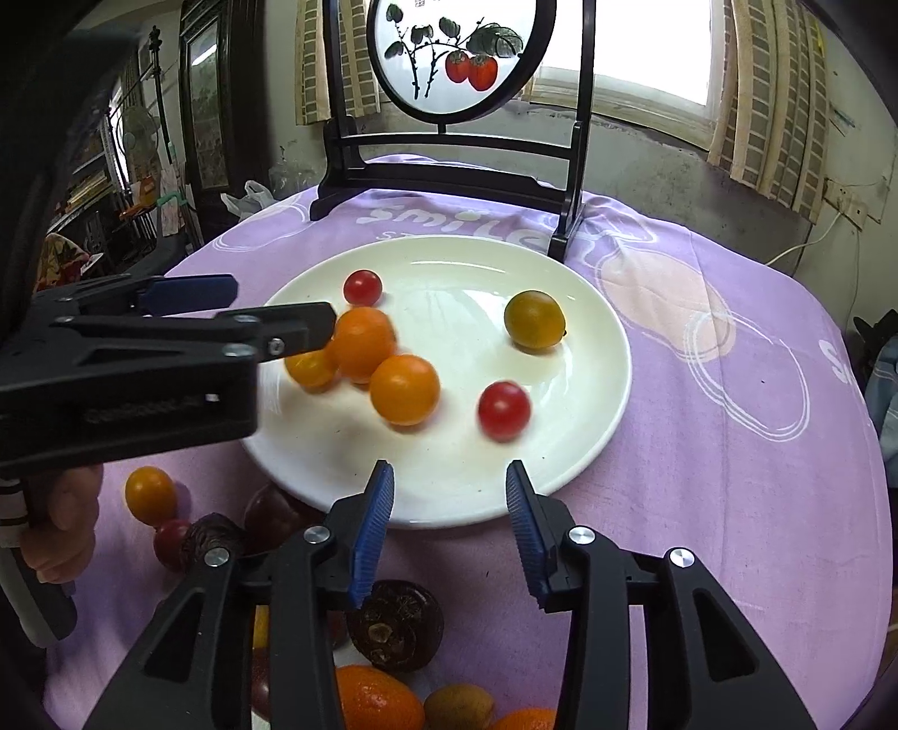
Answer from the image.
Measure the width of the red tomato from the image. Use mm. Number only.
28
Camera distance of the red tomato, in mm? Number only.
171
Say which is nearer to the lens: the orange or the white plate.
white plate
